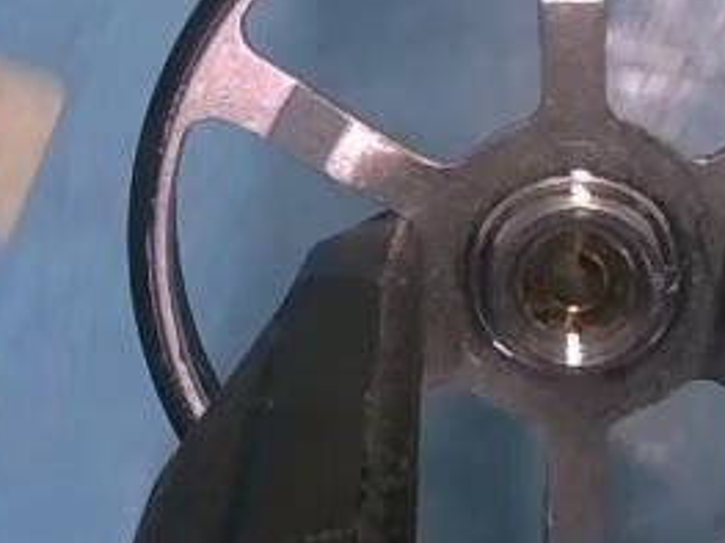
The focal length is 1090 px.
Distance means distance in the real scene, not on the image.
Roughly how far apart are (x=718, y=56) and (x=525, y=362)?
3.88 inches

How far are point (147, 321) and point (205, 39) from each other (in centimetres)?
2.7

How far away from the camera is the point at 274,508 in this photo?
6.5cm

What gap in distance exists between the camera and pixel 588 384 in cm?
9.6

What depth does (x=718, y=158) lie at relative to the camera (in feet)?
0.30

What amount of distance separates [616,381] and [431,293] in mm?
18

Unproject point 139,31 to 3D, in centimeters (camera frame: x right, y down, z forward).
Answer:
(-3.8, -4.2, 18.8)

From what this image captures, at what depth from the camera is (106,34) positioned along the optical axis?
0.19 meters

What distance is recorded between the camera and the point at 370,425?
0.07 m

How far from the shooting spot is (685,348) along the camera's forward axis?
3.75 inches

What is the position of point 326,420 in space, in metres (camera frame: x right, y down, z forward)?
(-0.002, 0.009, 0.070)

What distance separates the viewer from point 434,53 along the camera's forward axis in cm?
17.9

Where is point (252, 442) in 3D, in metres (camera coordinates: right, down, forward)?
(-0.007, 0.011, 0.071)

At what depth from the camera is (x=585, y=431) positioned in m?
0.10

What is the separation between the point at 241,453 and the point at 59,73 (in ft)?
0.44

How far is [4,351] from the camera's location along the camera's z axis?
178 mm
